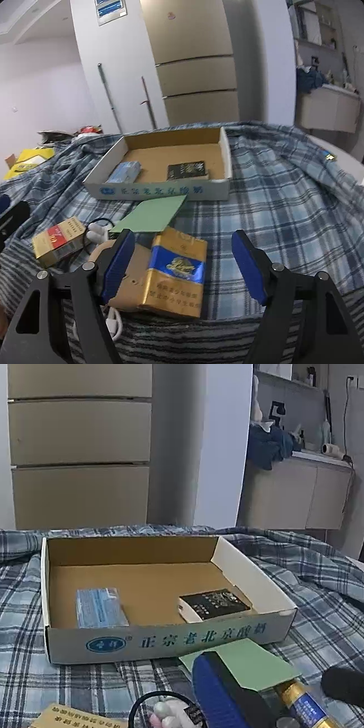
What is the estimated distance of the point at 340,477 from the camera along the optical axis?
5.881 ft

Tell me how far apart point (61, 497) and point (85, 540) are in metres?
0.865

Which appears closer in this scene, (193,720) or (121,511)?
(193,720)

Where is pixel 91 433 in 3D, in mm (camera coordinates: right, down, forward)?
(-307, -406, 1143)

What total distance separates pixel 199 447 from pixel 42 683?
1323 millimetres

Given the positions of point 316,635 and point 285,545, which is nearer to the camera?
point 316,635

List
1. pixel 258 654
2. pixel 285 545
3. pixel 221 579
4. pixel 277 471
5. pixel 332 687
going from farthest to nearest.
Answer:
pixel 277 471
pixel 285 545
pixel 221 579
pixel 258 654
pixel 332 687

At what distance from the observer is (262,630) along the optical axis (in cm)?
31.3

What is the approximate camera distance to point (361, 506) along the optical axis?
77.50 inches

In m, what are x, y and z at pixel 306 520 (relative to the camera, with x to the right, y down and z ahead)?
(0.716, -0.146, 1.834)

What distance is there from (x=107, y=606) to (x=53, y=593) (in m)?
0.087

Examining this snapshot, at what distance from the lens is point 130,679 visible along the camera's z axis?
0.247 metres

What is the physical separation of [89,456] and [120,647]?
1.038 meters

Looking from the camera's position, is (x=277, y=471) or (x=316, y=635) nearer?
(x=316, y=635)

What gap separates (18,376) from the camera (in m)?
0.954

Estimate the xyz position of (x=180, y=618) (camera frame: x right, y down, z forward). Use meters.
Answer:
(0.000, 0.074, 0.345)

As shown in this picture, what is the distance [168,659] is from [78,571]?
0.569 ft

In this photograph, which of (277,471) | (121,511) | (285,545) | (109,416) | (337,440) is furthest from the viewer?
(337,440)

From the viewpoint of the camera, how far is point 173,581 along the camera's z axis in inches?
16.38

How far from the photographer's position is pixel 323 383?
6.644 feet

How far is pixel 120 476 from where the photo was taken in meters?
1.249

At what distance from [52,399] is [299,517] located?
136.7 centimetres

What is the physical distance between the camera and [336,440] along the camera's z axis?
82.12 inches
